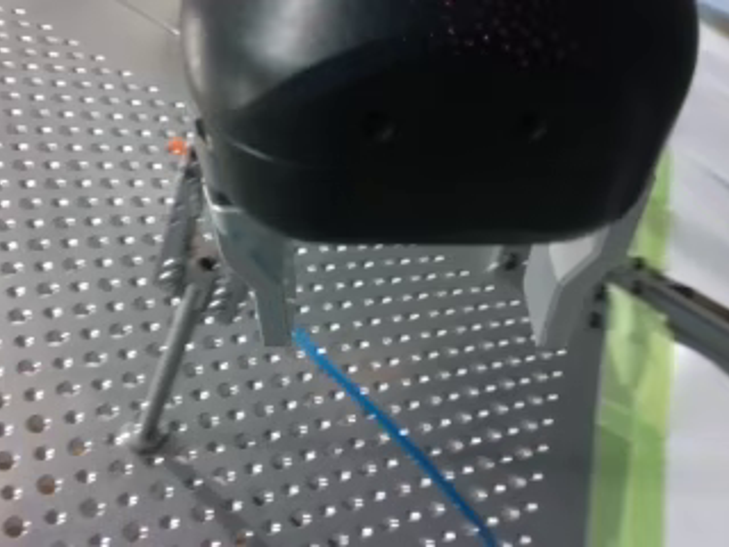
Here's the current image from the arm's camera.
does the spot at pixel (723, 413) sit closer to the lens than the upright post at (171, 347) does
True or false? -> False.
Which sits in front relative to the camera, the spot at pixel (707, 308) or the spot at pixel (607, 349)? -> In the depth comparison of the spot at pixel (707, 308) and the spot at pixel (607, 349), the closer one is the spot at pixel (607, 349).
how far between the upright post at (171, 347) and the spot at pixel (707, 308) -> The estimated distance from the spot at pixel (707, 308) to the upright post at (171, 347) is 45.5 centimetres.
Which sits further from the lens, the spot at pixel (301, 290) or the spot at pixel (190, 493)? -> Ranking the spot at pixel (190, 493) and the spot at pixel (301, 290) by depth, the farther comes out as the spot at pixel (301, 290).
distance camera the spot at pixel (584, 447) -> From the lens, the spot at pixel (584, 447) is about 40.9 centimetres away.
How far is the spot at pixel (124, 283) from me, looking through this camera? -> In camera coordinates, the spot at pixel (124, 283) has a depth of 35.7 centimetres.
